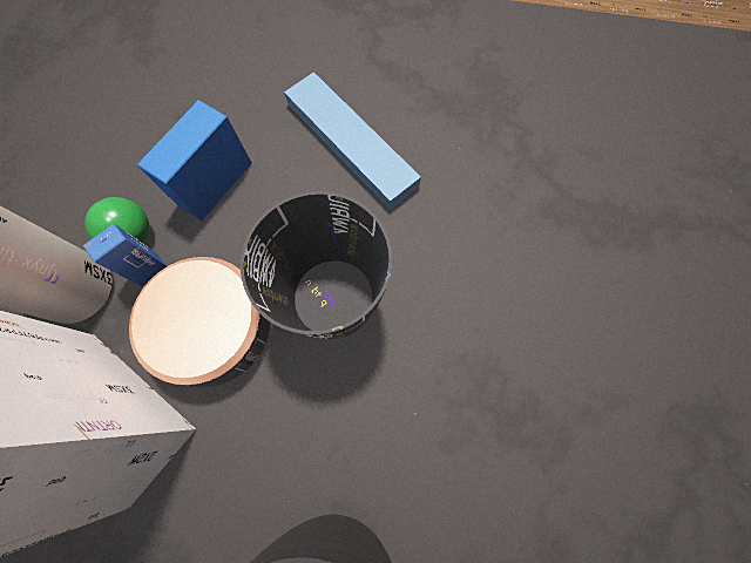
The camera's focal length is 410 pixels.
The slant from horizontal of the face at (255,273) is 84°.
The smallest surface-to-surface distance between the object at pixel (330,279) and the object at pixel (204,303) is 1.3 cm.
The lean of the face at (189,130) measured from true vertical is 90°.
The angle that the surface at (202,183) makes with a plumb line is 0°.
